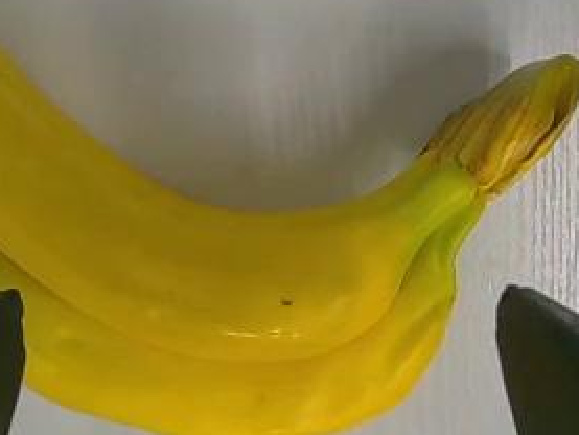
farther from camera: pixel <233, 7> than pixel <343, 256>? (Y/N)
Answer: Y
Which one is closer to the lens, pixel <128, 47> or pixel <471, 187>, in this image?
Answer: pixel <471, 187>
Estimate the camera's range to pixel <130, 421>. (Unit: inches) Leave out the unit.
Answer: 8.6
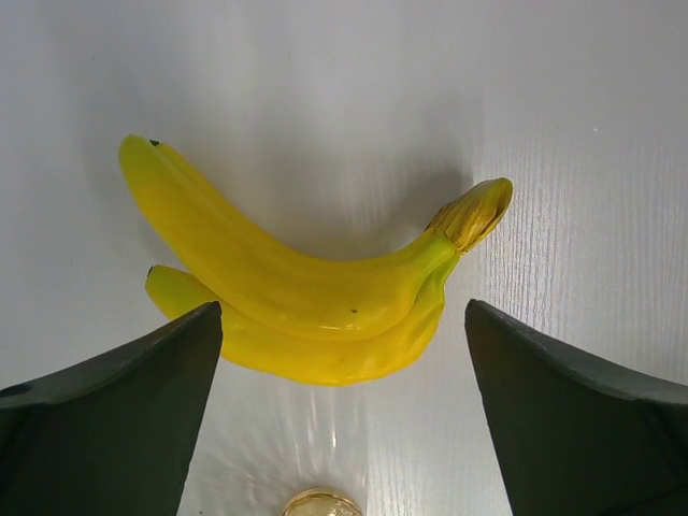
farther from camera: pixel <166, 258> than pixel <590, 369>? (Y/N)
Answer: Y
Which one is closer to the lens, pixel <130, 383> or pixel <410, 96>, in this image?
Answer: pixel <130, 383>
Estimate the camera's range to pixel <603, 241>. (Unit: inches) Leave out the unit.
Answer: 9.8
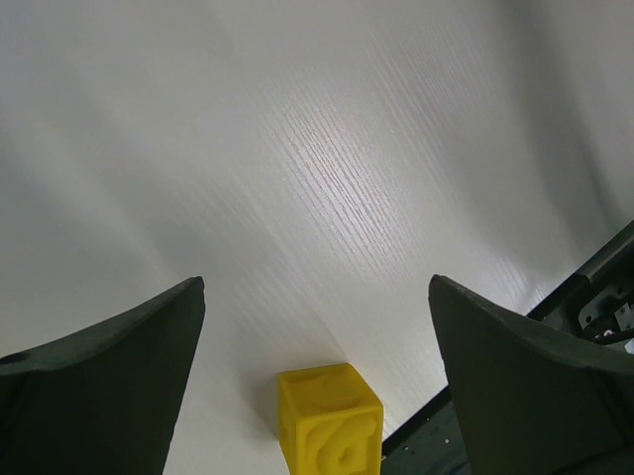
farther from camera: pixel <358, 71> than pixel <198, 291>? (Y/N)
Answer: Y
Which one is closer to the lens, pixel <389, 116> or pixel <207, 73>, in this image?
Answer: pixel <207, 73>
Estimate the camera's range to pixel <367, 369>. (Unit: inches) Leave out the unit.
Answer: 11.2
